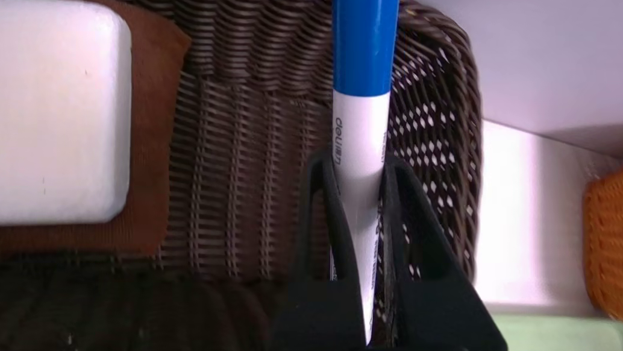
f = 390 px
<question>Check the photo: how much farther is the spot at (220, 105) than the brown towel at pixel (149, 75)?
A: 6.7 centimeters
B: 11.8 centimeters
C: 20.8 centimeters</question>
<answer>A</answer>
